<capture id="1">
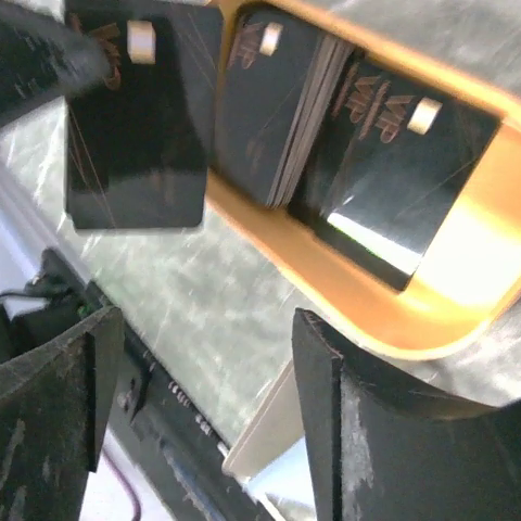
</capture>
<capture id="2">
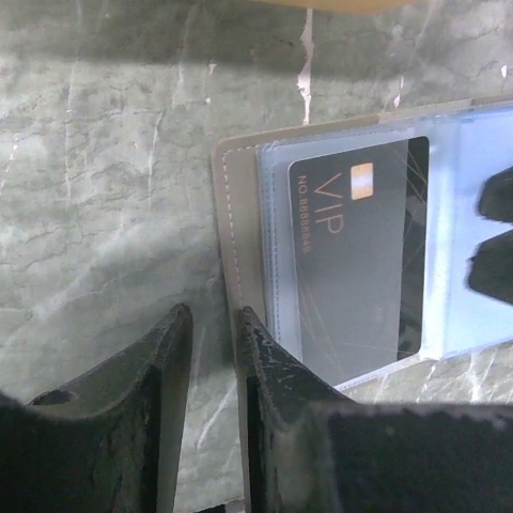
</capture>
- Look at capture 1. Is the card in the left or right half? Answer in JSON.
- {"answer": "left"}
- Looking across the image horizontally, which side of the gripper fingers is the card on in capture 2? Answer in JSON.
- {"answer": "right"}
